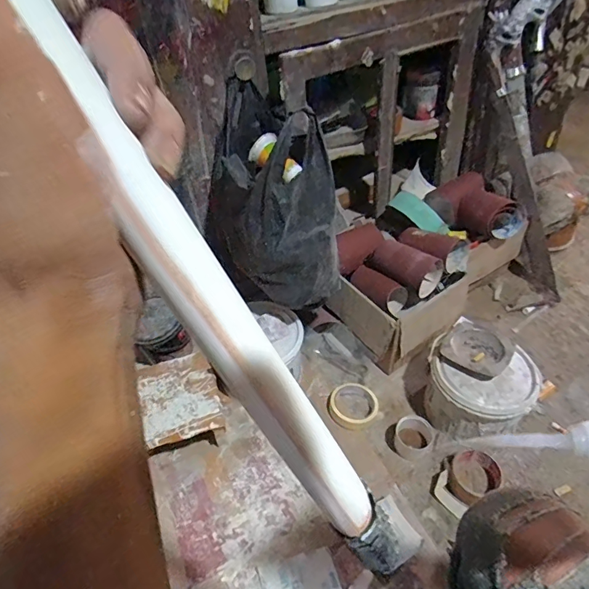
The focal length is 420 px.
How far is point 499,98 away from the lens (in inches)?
39.34

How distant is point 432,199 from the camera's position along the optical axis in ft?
3.504

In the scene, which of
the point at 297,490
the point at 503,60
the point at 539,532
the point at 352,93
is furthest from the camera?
the point at 352,93

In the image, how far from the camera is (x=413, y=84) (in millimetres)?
1081

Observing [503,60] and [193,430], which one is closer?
[193,430]

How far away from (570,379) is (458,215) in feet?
1.455

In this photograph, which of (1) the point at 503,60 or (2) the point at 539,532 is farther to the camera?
(1) the point at 503,60

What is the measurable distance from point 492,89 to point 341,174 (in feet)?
1.329

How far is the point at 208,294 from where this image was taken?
13.4 centimetres

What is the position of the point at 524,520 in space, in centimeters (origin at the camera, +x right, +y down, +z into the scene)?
(16.3, 16.0, 29.9)

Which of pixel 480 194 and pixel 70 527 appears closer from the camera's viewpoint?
pixel 70 527

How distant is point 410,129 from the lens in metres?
1.096

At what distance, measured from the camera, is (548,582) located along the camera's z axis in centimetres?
26.9

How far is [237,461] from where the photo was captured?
80.1cm

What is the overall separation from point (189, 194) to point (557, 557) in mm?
806

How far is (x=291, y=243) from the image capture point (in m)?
0.688

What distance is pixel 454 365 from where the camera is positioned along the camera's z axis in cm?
76.1

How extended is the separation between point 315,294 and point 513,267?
0.688 meters

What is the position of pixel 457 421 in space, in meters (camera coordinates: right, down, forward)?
(0.297, 0.231, 0.770)

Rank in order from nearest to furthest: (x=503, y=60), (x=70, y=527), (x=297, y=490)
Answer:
1. (x=70, y=527)
2. (x=297, y=490)
3. (x=503, y=60)

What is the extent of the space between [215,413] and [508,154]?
0.900 m

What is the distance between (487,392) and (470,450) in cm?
12.9

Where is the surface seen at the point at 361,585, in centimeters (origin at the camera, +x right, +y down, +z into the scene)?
(10.2, 44.2, 64.2)
